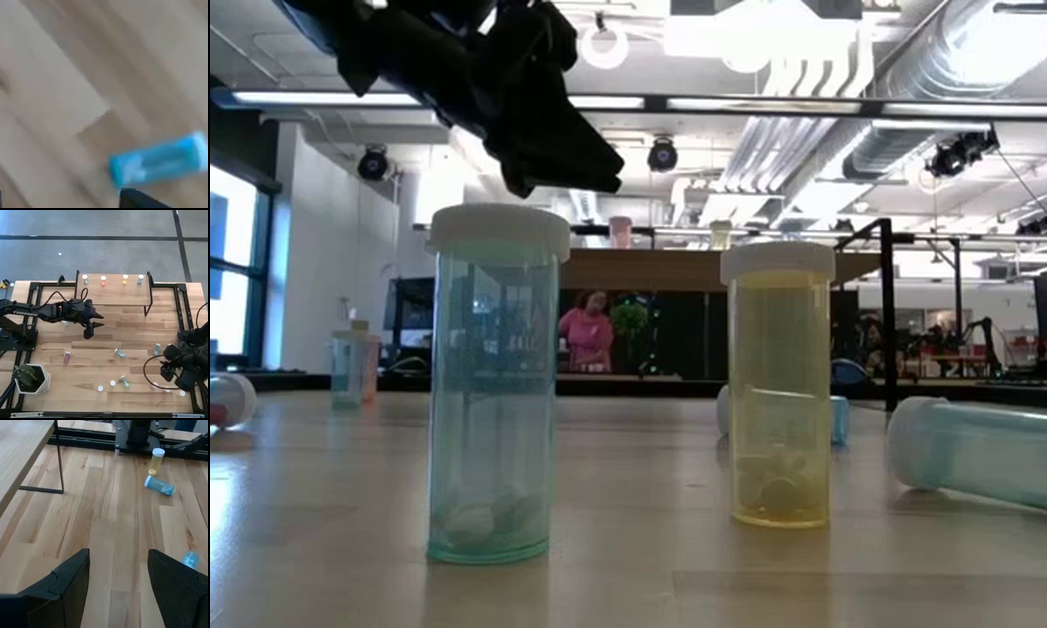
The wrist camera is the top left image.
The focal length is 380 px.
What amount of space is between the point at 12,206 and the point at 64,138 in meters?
0.06

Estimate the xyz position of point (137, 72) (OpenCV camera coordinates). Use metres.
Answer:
(0.023, -0.022, 0.292)

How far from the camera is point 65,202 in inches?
10.16

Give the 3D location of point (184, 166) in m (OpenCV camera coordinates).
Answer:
(0.052, 0.042, 0.264)

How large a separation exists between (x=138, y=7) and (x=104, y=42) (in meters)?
0.04

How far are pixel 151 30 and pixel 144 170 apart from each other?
0.11 m

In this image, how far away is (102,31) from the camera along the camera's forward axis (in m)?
0.30

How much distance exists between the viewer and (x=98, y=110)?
280mm

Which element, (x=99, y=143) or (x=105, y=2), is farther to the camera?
(x=105, y=2)

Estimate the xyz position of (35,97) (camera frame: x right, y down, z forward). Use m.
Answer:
(-0.050, -0.005, 0.274)

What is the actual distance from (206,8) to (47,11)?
0.12 metres

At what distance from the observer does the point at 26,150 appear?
0.26 meters

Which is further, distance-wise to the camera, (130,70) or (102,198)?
(130,70)

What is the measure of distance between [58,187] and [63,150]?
0.03 m

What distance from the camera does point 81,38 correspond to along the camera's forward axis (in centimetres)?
29.2

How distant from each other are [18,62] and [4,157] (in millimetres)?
71

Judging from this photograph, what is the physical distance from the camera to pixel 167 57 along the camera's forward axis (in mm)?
299

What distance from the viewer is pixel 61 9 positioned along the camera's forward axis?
0.968 feet

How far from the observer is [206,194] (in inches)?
10.90

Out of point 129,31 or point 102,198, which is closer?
point 102,198

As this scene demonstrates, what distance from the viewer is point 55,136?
0.27 m
